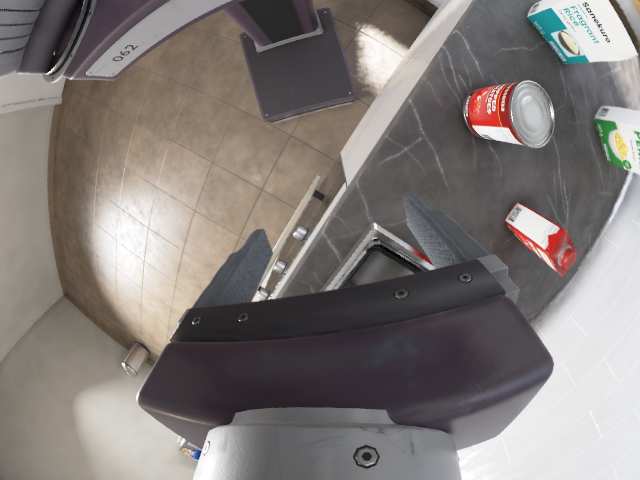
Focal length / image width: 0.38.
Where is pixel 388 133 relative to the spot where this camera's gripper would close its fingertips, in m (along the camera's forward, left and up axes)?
(0.103, -0.078, 0.130)

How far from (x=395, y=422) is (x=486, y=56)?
0.417 meters

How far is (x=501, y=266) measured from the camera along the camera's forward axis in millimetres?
73

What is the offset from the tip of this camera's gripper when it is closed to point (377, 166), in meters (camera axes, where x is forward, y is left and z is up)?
(0.123, -0.065, 0.089)

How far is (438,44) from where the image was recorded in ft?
1.035

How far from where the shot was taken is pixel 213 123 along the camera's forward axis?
3.612 ft

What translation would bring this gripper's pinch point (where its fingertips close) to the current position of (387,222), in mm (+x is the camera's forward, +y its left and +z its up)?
(157, -86, 15)

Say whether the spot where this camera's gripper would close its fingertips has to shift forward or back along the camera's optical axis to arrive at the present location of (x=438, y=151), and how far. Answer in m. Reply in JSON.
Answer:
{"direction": "forward", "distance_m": 0.105}

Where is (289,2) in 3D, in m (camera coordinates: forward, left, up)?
(0.441, 0.086, 0.671)

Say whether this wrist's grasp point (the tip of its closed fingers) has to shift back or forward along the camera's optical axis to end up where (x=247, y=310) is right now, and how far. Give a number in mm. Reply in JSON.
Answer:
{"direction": "back", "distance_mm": 108}

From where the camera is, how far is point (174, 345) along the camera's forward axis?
6.5 cm

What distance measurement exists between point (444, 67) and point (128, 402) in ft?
11.122

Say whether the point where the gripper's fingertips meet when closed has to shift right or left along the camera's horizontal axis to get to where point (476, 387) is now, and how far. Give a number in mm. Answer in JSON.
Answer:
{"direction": "right", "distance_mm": 18}

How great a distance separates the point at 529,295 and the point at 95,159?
242.8cm

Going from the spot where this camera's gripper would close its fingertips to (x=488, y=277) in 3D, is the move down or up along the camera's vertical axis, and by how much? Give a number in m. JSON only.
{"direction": "down", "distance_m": 0.021}

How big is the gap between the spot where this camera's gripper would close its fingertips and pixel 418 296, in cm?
12.6

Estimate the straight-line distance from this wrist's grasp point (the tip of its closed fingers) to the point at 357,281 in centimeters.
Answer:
22.1

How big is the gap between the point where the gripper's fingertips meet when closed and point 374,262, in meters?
0.203

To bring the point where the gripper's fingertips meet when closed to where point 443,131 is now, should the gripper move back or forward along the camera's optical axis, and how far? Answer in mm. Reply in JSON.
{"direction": "forward", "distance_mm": 92}

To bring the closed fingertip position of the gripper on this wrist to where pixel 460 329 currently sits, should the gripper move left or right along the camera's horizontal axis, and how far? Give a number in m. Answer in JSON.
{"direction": "right", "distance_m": 0.021}
